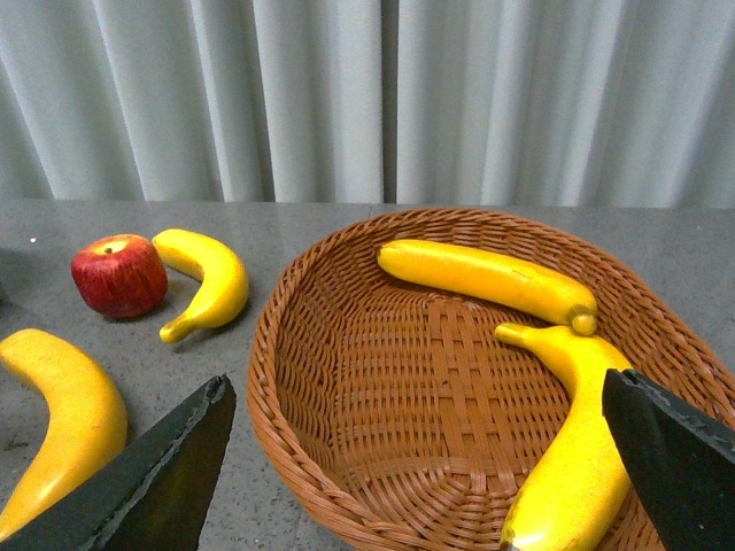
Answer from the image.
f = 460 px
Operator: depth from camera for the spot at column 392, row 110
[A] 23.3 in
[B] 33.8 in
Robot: [A]
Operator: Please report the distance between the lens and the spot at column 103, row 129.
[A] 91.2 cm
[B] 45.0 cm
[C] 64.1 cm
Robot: [C]
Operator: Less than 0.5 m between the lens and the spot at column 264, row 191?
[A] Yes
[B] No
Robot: [B]
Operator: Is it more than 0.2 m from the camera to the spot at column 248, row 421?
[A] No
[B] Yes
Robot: [B]
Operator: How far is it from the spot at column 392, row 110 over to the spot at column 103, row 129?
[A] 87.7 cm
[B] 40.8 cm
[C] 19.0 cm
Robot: [B]
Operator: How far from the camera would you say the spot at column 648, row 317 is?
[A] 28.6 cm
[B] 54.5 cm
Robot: [A]
